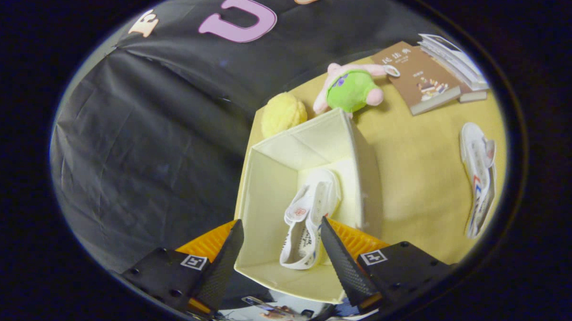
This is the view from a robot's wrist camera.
[INFO] depth of the cream fabric storage box at (271, 175) (m): 0.32
[INFO] d(the spot at pixel (337, 104), the cream fabric storage box at (271, 175)) (m): 0.23
[INFO] depth at the yellow fluffy ball at (282, 113) (m): 0.42
[INFO] true distance the yellow fluffy ball at (282, 113) to the spot at pixel (307, 106) (m): 0.12
[INFO] the spot at pixel (337, 167) or the spot at pixel (322, 139) in front: spot at pixel (322, 139)
[INFO] the spot at pixel (303, 182) depth from viewpoint (m): 0.36
